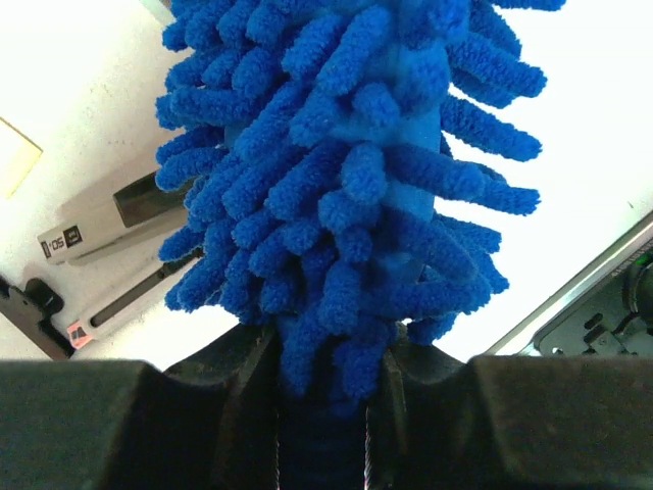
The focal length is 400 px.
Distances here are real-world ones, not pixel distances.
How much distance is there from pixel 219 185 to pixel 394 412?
0.060 meters

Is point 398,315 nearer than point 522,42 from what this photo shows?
Yes

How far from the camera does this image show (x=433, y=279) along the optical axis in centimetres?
8.6

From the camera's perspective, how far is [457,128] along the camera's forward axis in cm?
9.0

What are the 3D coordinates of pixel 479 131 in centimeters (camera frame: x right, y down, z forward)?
(3.4, -2.5, 8.9)

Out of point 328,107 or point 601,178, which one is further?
point 601,178

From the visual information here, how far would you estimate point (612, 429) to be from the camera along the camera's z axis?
0.032 meters

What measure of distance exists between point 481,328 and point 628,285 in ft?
0.364

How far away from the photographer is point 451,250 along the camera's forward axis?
8.0cm

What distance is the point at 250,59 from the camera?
8.5 cm

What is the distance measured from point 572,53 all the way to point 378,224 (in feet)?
0.995

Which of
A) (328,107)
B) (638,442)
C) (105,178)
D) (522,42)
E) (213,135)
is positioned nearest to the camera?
(638,442)

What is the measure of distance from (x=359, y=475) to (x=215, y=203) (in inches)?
2.99

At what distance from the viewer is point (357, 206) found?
3.13 inches

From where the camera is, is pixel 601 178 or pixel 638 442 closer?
pixel 638 442

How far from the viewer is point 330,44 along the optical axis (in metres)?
0.078

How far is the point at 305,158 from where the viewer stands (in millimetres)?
83

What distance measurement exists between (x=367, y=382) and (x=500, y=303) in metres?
0.259

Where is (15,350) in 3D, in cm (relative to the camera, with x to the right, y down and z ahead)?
(-26.7, 9.1, 34.0)

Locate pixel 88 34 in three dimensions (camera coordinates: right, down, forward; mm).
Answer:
(-189, -167, 314)

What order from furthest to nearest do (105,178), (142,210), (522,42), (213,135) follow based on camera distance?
(105,178), (522,42), (142,210), (213,135)

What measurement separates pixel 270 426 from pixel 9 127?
1.193 feet

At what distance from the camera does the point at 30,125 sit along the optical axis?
32.3cm
